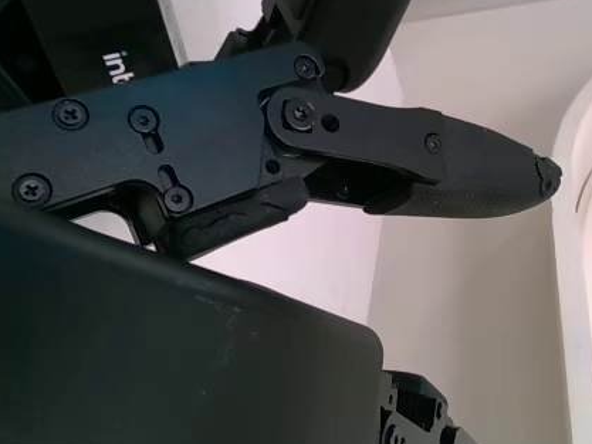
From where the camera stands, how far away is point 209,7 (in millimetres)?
425

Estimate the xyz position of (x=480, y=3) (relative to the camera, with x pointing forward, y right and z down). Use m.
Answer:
(1.356, 0.469, -0.556)

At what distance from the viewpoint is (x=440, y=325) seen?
98.1cm

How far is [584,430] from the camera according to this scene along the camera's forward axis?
680 millimetres

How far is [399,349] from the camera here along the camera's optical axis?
3.221 ft

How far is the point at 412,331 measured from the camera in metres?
0.991

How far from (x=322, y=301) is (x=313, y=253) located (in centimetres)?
6.6

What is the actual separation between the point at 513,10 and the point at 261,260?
1097mm

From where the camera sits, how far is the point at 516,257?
98.4 centimetres

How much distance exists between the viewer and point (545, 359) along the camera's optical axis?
0.883m

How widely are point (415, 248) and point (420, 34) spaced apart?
589 millimetres

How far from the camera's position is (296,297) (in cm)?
57.7

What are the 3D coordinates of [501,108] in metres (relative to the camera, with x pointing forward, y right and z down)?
(1.137, 0.434, -0.240)

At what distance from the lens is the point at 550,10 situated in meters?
1.237

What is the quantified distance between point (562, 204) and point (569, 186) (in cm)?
3.4

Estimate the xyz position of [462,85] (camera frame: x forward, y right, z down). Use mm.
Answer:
(1207, 371, -304)
